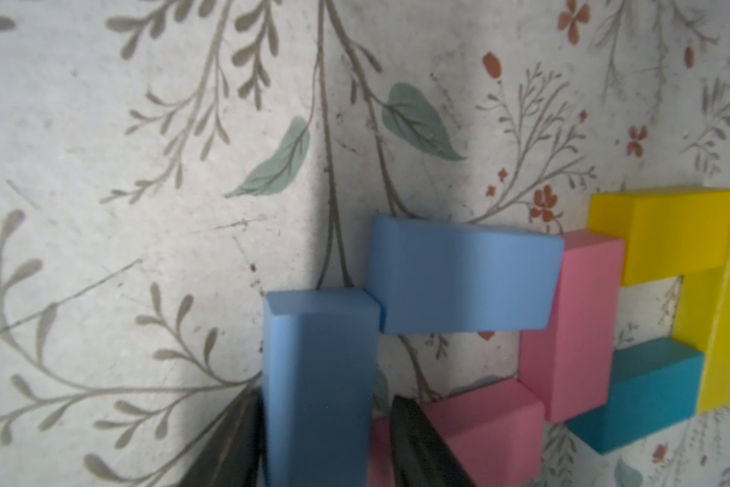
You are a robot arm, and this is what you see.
The light blue block at pixel <462, 280> is roughly 0.030 m across.
From where the picture was taken, the teal block at pixel <643, 400> is about 0.136 m away.
The nearer to the camera, of the pink crossbar and the end block at pixel <320, 341>, is the end block.
